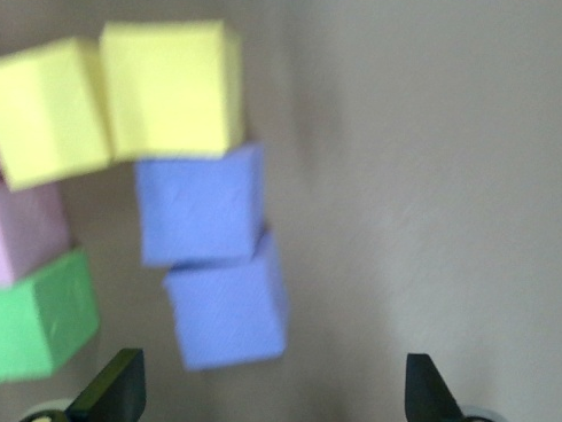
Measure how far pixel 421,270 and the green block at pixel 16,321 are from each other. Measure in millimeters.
Best guess: 254 millimeters.
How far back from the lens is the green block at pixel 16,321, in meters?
Close to 0.266 meters.
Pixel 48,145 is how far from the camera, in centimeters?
About 23.9 centimeters from the camera.
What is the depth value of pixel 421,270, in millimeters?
Maybe 301 millimeters.
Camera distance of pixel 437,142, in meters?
Its depth is about 0.280 meters.
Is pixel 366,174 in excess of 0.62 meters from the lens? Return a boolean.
false
